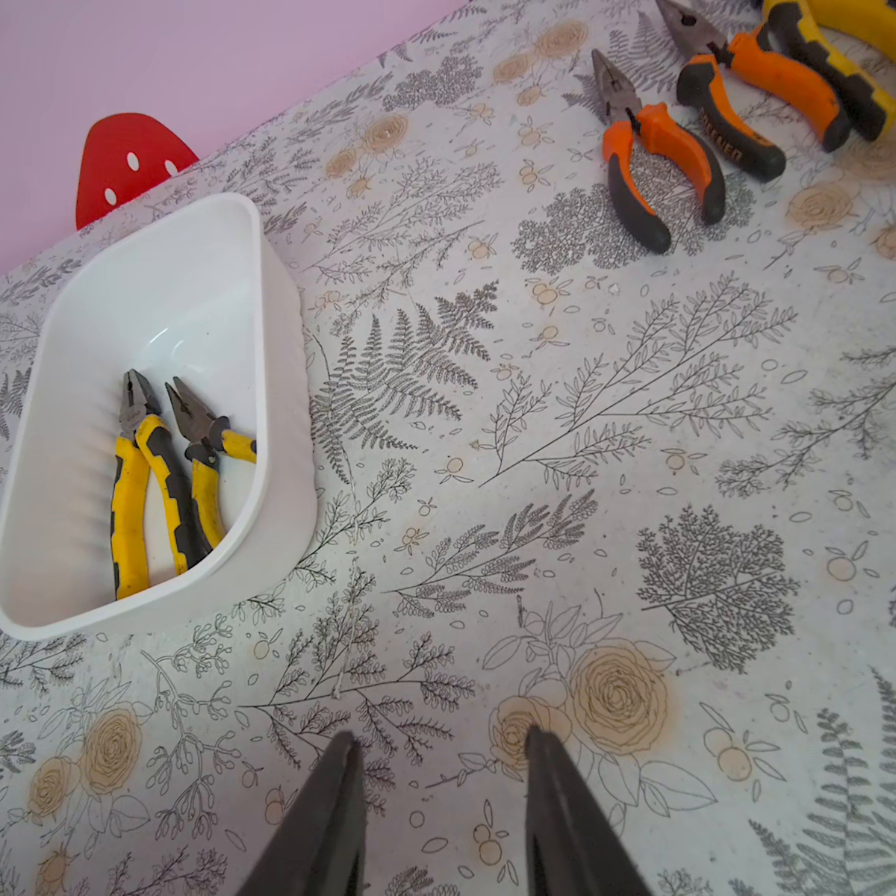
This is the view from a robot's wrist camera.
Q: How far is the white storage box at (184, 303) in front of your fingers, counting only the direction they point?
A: 30.6 cm
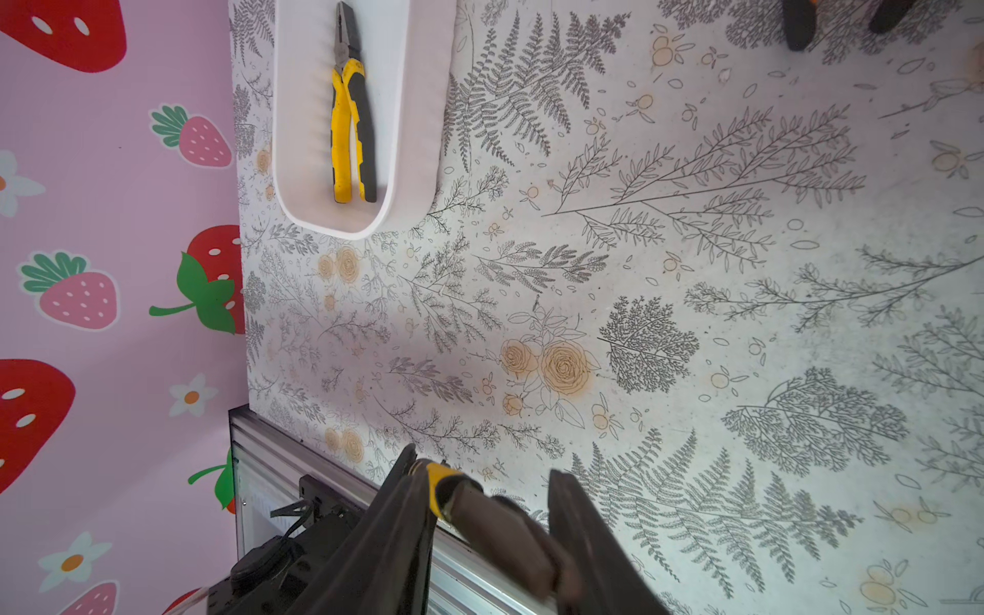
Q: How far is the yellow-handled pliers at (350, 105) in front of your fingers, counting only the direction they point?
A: 30.7 cm
